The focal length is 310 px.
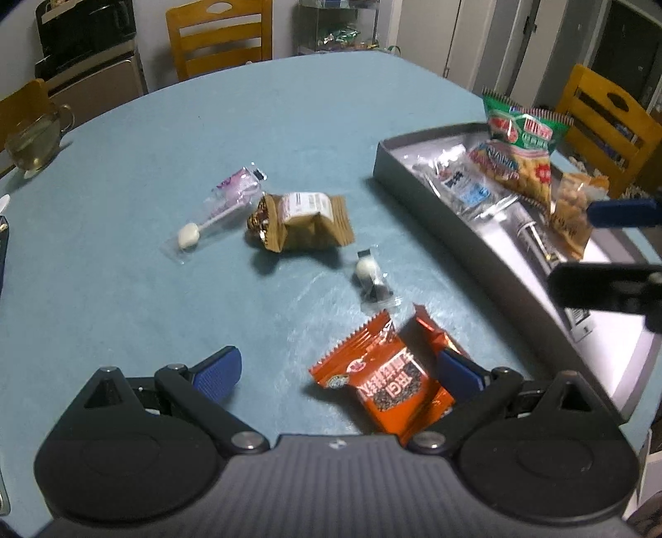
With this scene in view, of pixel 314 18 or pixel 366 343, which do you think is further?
pixel 314 18

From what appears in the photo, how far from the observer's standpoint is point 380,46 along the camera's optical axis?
4.834 ft

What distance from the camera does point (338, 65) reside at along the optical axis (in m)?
0.51

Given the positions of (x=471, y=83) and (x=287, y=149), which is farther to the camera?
(x=471, y=83)

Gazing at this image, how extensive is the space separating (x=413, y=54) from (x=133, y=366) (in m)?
3.01

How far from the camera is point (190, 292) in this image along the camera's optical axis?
204mm

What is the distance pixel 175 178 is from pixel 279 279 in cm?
17.5

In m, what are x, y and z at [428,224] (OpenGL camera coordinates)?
(0.078, 0.039, -0.243)

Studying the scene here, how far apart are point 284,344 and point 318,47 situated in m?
1.47

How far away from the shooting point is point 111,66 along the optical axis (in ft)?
2.03

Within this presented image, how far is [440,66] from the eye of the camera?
2161 millimetres

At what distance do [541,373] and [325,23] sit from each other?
1.59 metres

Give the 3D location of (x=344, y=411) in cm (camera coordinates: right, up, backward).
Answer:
(0.5, -8.1, -16.4)

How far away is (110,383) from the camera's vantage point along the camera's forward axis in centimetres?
7.2

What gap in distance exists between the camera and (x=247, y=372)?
0.572ft

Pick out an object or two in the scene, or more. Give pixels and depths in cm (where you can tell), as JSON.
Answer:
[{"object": "pink-wrapped lollipop", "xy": [219, 207], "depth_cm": 22.6}, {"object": "small black-and-white candy", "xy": [370, 275], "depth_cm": 20.3}, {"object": "brown packet", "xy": [304, 222], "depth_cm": 20.8}, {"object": "orange snack packet", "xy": [383, 383], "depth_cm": 14.9}, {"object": "glass teapot", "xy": [35, 141]}]

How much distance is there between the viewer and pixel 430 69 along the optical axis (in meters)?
2.24

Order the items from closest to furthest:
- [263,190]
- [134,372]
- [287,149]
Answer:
1. [134,372]
2. [263,190]
3. [287,149]
